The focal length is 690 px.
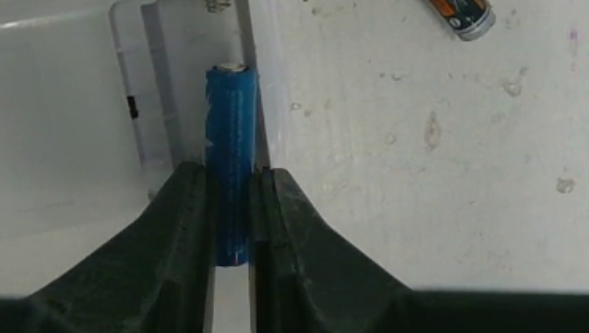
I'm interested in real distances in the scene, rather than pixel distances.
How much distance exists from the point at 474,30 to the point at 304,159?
0.052 m

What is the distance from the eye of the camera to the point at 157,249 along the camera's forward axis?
95 millimetres

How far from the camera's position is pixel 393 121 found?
17.7cm

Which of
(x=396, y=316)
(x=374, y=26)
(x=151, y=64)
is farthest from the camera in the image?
(x=374, y=26)

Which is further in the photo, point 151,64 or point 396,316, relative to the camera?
point 151,64

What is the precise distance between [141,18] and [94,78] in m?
0.016

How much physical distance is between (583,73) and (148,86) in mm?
111

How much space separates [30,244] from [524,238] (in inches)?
5.37

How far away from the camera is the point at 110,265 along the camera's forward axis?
0.290 ft

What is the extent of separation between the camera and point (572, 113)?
186 millimetres

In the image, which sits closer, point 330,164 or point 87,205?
point 87,205

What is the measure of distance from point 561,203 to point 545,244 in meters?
0.014

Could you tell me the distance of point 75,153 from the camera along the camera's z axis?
147 millimetres

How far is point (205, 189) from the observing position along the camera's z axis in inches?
5.09

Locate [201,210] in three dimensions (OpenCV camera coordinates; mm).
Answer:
(-16, 7, 122)

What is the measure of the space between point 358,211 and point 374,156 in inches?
0.68

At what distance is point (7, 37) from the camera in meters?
0.132

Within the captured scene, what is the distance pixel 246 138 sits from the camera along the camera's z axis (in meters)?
0.138

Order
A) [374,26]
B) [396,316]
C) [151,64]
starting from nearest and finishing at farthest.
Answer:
[396,316] → [151,64] → [374,26]

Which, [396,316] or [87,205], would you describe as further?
[87,205]

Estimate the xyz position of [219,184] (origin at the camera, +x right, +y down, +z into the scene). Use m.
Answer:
(-0.015, 0.003, 0.140)

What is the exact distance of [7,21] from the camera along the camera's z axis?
13.2 centimetres

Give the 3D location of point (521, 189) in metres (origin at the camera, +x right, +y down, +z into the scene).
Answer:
(0.062, 0.006, 0.195)
